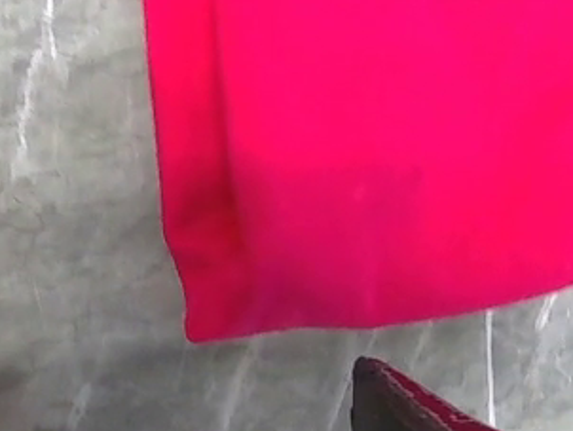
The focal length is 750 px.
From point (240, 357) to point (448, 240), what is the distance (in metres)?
0.058

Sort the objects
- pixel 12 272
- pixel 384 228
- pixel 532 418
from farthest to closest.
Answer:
pixel 532 418, pixel 384 228, pixel 12 272

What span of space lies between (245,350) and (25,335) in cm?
5.3

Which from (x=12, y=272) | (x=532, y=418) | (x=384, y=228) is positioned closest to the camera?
(x=12, y=272)

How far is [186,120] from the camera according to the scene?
0.544 feet

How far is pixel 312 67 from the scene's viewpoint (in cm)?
17.1

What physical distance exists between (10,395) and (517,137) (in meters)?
0.135

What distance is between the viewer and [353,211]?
175mm

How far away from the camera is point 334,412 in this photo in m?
0.192

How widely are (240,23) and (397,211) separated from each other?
0.185ft

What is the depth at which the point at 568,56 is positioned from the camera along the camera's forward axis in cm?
19.5

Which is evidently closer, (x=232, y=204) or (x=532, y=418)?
(x=232, y=204)

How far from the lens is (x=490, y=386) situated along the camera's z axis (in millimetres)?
211

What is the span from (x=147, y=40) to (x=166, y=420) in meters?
0.087

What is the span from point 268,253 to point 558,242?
76 mm

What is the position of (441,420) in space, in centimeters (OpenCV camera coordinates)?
(2.2, 3.0, 10.8)

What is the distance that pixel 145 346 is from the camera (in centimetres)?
16.9

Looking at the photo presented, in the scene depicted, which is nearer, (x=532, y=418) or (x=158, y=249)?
(x=158, y=249)

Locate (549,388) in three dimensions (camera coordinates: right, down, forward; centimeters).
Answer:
(7.5, 5.0, 21.9)

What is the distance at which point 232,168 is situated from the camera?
0.167 metres

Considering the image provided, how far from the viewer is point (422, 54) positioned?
180mm

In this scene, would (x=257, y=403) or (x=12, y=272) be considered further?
(x=257, y=403)

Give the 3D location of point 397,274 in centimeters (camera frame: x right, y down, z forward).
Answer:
(2.6, 1.4, 18.2)
